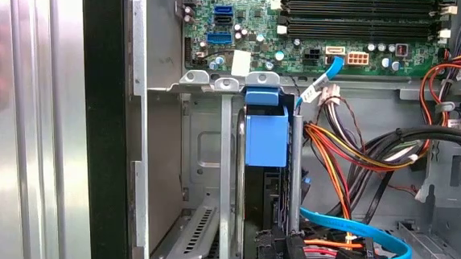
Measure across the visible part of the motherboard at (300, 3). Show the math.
Actual span ≈ 23.4 cm
Opposite edges: (183, 2), (455, 6)
Apparent span = sqrt((455 - 183)^2 + (6 - 2)^2) = 272 px
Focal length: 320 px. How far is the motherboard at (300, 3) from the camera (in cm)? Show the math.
Distance = focal length * actual span / apparent span = 320 * 23.4 / 272 = 27.5 cm
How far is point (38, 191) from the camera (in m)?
0.333
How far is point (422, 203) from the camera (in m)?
0.317
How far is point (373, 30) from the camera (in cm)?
28.3
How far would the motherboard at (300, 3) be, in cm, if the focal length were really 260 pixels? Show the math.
Distance = focal length * actual span / apparent span = 260 * 23.4 / 272 = 22.4 cm
